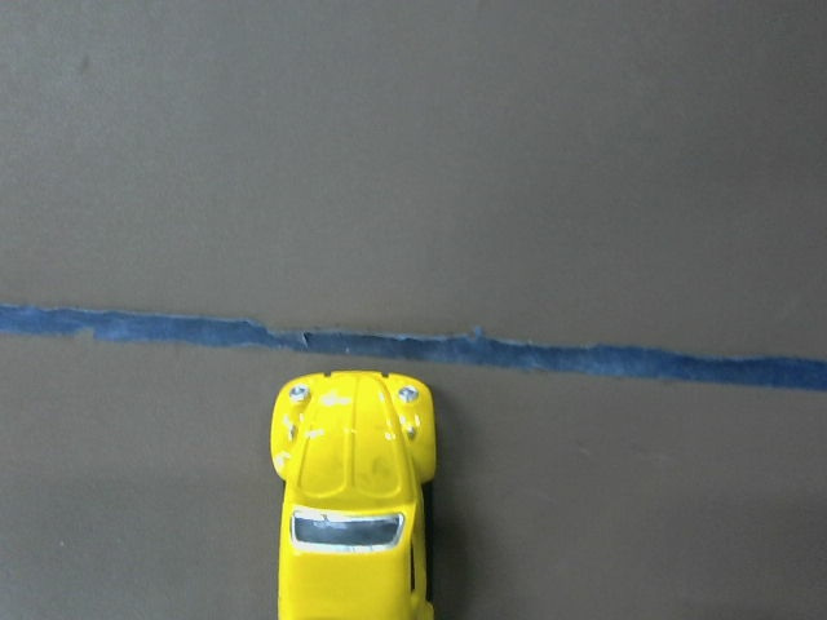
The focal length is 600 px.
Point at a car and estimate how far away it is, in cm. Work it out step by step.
Position in the image: (352, 432)
Edge pixels: (283, 495), (423, 495)
Size in the image = 423 − 283 = 140 px
Actual size ≈ 3.9 cm
Distance = focal length × actual size ÷ size in the image = 600 × 3.9 ÷ 140 = 16.7 cm
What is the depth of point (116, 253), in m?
0.189
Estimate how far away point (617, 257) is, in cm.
18.6
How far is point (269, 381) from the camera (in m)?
0.190
